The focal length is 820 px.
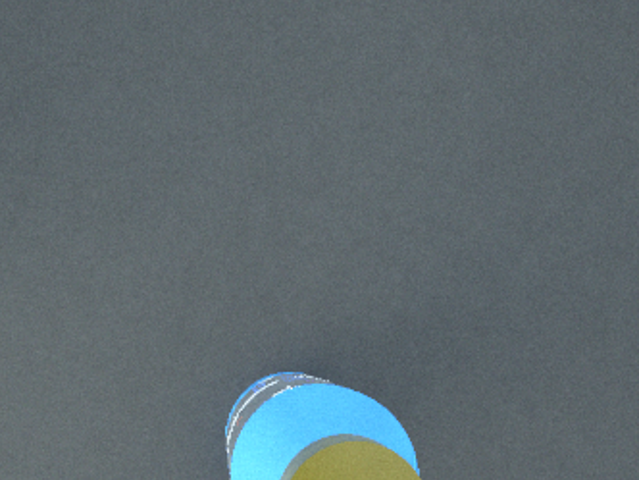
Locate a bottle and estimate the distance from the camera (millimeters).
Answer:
(324,471), 158 millimeters

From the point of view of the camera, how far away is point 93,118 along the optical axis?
300 mm

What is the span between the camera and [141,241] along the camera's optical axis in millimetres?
297

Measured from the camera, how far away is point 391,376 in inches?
11.91

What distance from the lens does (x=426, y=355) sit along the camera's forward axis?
305 mm

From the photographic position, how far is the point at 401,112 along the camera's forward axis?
12.42 inches

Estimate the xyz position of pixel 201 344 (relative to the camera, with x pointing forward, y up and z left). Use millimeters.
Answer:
(295, -38, 43)

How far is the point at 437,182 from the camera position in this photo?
0.314 m

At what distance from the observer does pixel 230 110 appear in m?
0.307

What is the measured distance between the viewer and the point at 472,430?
30.4 cm

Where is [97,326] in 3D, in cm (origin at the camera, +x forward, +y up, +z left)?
(29.1, -3.1, 8.1)
